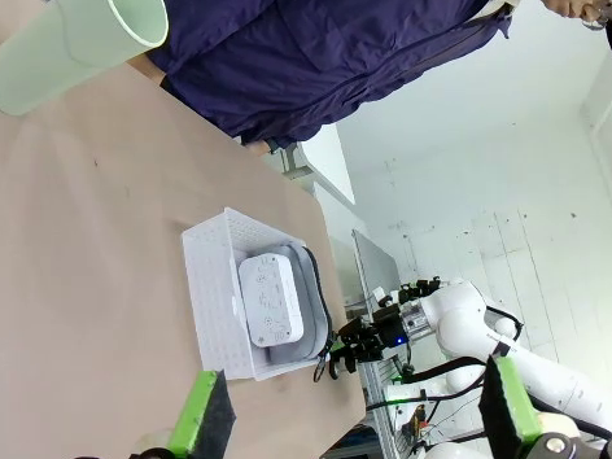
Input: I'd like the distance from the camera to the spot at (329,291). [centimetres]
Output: I'd estimate 114.9cm.
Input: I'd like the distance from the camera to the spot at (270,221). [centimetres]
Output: I'd estimate 90.4cm.
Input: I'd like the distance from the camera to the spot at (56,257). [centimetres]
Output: I'd estimate 38.1cm.
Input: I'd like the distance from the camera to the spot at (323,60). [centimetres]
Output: I'd estimate 68.0cm.
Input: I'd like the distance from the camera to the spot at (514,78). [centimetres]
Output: I'd estimate 278.4cm.
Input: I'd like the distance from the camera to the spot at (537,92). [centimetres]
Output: I'd estimate 294.7cm.
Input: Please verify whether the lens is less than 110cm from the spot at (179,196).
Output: Yes.
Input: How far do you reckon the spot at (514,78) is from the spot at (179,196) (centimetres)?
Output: Just about 282.3cm.
